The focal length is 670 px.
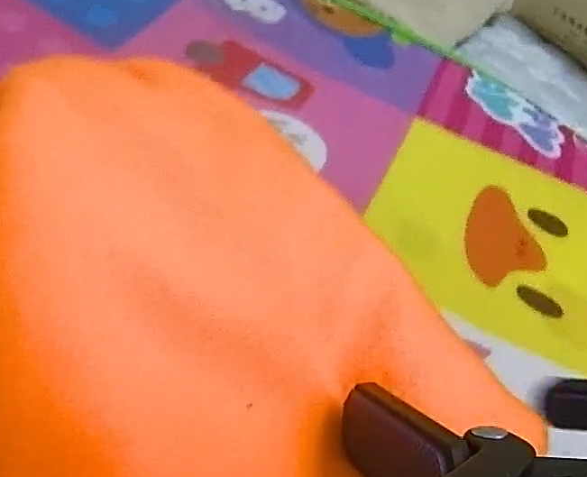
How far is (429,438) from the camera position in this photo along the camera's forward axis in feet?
0.355

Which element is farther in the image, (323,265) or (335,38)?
(335,38)

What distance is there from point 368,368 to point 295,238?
3.4 centimetres

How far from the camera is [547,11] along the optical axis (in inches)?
31.27

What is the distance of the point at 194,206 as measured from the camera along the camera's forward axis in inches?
5.78

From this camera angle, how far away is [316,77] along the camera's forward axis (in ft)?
1.499

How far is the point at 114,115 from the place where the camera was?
6.08 inches

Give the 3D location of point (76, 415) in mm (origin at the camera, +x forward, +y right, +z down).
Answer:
(108, -36, 30)

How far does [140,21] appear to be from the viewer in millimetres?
439

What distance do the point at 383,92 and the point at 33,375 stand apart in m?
0.397

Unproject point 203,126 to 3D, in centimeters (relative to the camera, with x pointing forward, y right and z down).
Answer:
(16.6, -2.2, -2.8)

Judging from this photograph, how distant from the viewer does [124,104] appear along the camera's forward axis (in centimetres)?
15.9

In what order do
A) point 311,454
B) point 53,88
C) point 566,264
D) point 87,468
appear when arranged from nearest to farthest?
point 87,468
point 311,454
point 53,88
point 566,264

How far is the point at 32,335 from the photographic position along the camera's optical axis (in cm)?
11.2

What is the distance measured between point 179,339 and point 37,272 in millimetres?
30

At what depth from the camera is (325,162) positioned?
38.0 centimetres

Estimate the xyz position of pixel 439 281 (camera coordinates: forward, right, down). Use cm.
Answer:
(32.7, 7.2, 2.1)

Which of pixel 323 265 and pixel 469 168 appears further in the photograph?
pixel 469 168

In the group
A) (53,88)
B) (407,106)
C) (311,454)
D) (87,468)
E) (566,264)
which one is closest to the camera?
(87,468)

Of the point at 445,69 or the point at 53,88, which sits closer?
the point at 53,88

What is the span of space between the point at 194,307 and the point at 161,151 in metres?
0.043

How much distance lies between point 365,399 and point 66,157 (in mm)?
80

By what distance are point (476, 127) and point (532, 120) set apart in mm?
53
